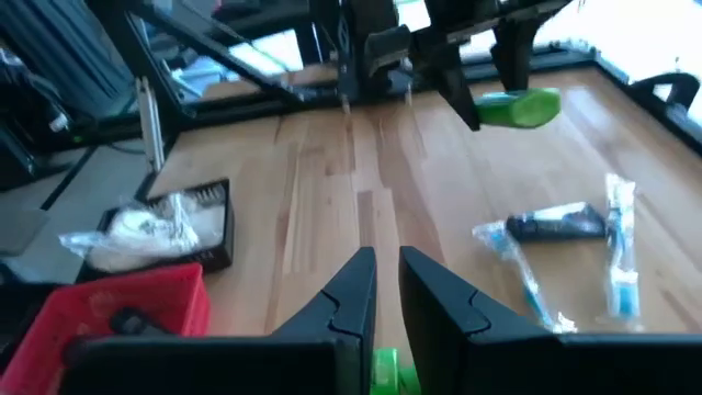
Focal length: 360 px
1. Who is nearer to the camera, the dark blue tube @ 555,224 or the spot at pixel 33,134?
The dark blue tube @ 555,224.
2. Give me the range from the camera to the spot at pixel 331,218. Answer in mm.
Approximately 431 mm.
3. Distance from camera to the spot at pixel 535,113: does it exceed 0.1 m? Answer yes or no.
Yes.
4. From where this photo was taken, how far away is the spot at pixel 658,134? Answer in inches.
Approximately 17.7 in.
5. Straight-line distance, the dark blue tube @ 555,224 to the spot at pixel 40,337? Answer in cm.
Approximately 49.6 cm.
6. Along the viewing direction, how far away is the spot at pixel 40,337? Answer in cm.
Approximately 31.4 cm.
